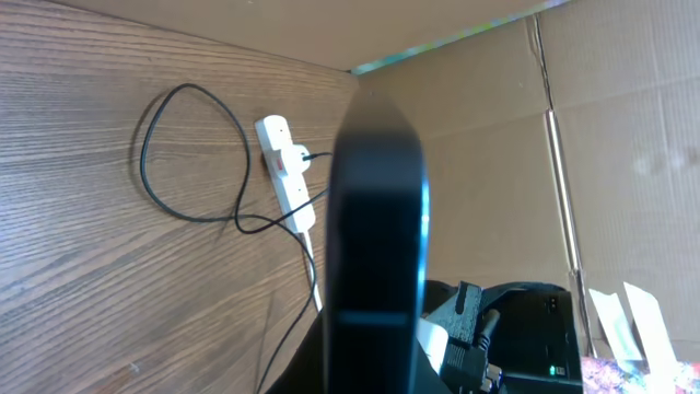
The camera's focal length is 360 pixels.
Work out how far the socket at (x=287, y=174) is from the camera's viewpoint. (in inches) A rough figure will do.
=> It's about 23 inches away.
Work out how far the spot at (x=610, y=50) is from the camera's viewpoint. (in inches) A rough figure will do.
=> It's about 29 inches away.
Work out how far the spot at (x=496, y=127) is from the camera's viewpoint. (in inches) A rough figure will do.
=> It's about 34 inches away.
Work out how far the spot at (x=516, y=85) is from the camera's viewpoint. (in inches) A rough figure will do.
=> It's about 32 inches away.
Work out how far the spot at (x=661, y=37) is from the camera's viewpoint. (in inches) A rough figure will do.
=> It's about 27 inches away.
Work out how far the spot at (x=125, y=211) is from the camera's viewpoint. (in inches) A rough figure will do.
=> It's about 16 inches away.
